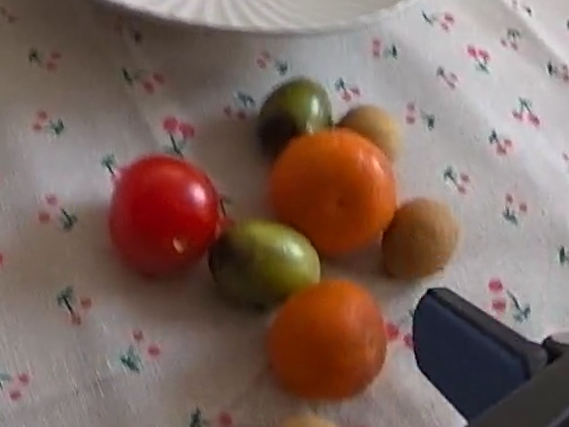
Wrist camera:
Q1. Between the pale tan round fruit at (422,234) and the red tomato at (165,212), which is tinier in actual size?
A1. pale tan round fruit

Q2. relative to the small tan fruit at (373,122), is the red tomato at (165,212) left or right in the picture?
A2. left

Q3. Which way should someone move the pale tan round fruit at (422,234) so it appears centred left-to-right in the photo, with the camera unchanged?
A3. left

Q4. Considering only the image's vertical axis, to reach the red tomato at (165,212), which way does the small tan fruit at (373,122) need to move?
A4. down

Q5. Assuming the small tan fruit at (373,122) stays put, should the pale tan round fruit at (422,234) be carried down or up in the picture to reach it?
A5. up

